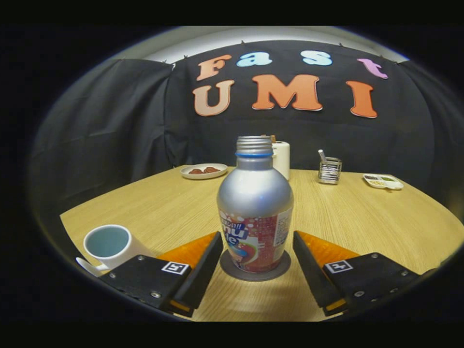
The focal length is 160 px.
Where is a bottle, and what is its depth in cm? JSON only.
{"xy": [254, 208], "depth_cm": 11.2}
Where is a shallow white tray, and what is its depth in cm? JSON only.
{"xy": [383, 181], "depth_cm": 43.8}
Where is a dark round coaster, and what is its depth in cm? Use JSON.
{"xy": [254, 273], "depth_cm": 15.4}
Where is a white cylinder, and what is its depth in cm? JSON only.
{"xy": [282, 159], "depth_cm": 53.9}
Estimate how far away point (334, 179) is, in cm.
49.6
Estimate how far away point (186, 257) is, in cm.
9.3
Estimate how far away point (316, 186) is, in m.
0.489
